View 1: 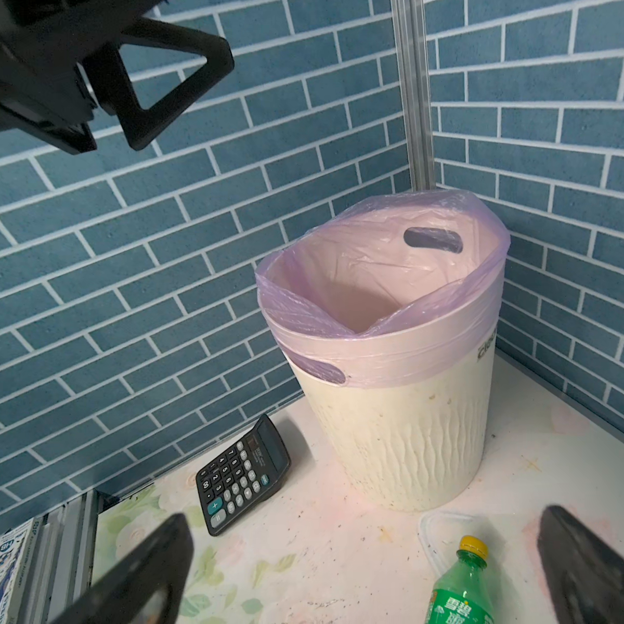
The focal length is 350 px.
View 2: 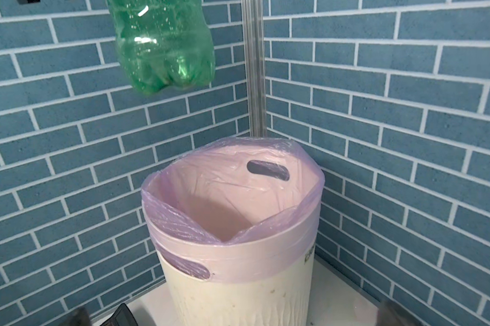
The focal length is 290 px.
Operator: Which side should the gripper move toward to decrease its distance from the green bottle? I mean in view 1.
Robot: right
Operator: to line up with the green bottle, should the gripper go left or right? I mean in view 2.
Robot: left
